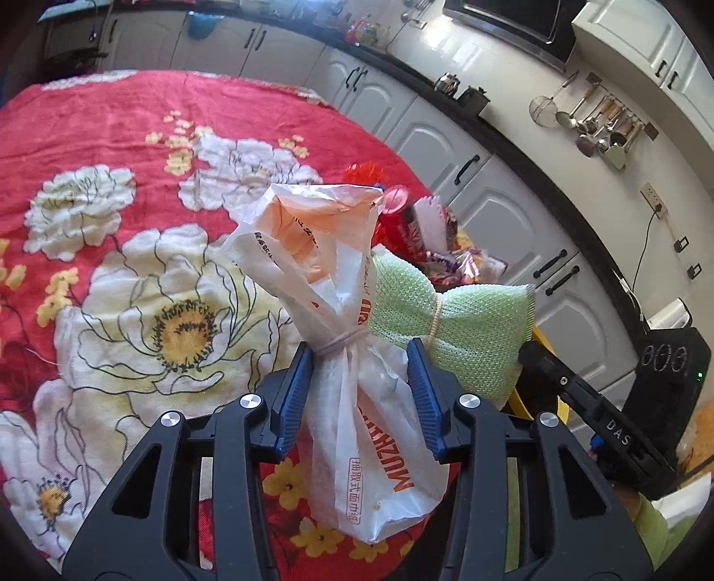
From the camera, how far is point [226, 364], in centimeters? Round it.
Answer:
14 cm
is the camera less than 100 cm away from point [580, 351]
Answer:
yep
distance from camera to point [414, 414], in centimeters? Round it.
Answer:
11 cm
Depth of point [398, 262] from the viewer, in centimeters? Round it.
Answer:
18 cm
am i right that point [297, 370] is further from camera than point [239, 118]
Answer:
nope
